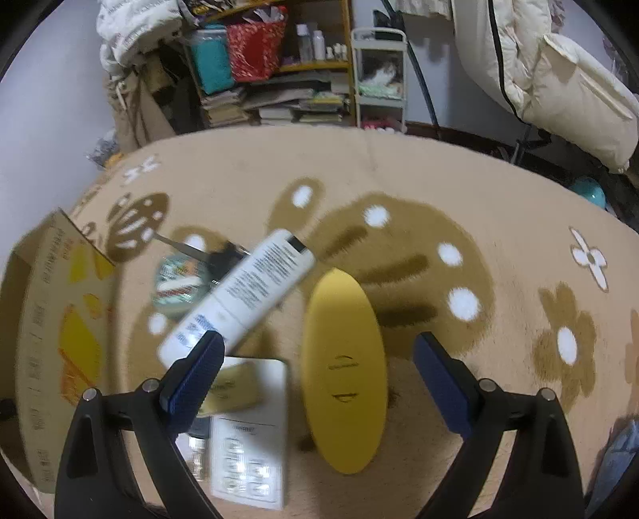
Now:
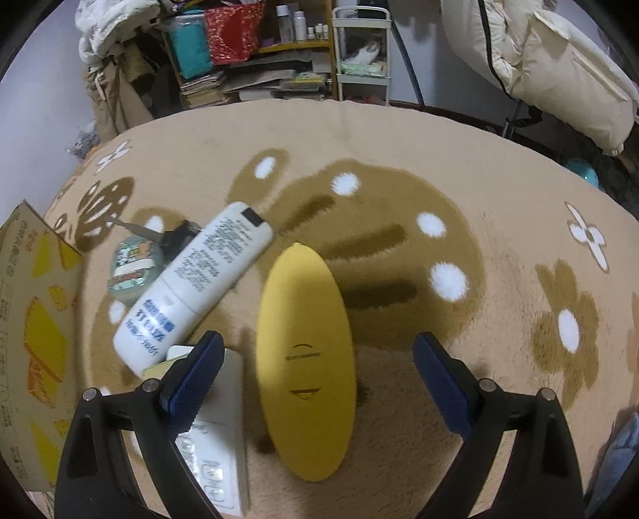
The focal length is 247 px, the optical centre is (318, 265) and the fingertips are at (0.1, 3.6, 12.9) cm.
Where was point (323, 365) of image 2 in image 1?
[360, 374]
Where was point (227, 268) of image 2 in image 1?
[276, 290]
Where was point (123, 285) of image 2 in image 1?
[170, 299]
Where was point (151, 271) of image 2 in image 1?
[200, 289]
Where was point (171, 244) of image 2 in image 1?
[218, 265]
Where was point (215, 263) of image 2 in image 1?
[264, 285]
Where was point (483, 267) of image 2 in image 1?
[493, 291]
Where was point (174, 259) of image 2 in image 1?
[224, 278]
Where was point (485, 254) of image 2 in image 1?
[495, 280]
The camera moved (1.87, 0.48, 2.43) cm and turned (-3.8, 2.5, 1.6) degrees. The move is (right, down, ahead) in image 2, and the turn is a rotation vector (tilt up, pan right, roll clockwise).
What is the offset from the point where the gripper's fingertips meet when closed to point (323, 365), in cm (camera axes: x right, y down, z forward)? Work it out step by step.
Same point in image 1: (360, 374)
Lens distortion: too large to triangulate
Estimated depth ≈ 11.9 cm
Right of the camera ≈ 0.2 cm
Down from the camera ≈ 5.2 cm
From the fingertips = (right, down, depth) − fingertips = (0.2, 5.2, 11.9) − (0.1, 3.6, 12.9) = (0.1, 1.6, -1.0) cm
Would closing now pinch that exact spot? maybe
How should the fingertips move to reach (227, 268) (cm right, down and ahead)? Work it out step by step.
Same point in image 1: (276, 290)
Lens distortion: too large to triangulate
Estimated depth ≈ 14.2 cm
Right of the camera ≈ -5.5 cm
Down from the camera ≈ 0.2 cm
From the fingertips = (right, down, depth) − fingertips = (-5.5, 0.2, 14.2) − (0.1, 3.6, 12.9) = (-5.6, -3.4, 1.3) cm
Would closing now pinch that exact spot? no
